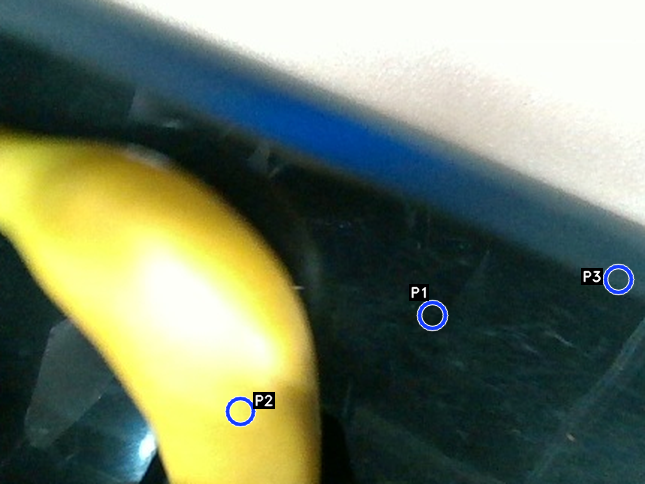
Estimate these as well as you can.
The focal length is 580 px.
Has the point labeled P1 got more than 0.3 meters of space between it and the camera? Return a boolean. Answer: false
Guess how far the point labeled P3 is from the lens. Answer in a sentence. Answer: Relative to the camera, the point labeled P3 sits at a depth of 0.143 meters.
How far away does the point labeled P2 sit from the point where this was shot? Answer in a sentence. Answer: Looking through the camera, the point labeled P2 is about 0.117 meters away.
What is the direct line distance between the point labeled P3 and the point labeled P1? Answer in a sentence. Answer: The segment joining the point labeled P3 and the point labeled P1 has a length of 0.045 meters.
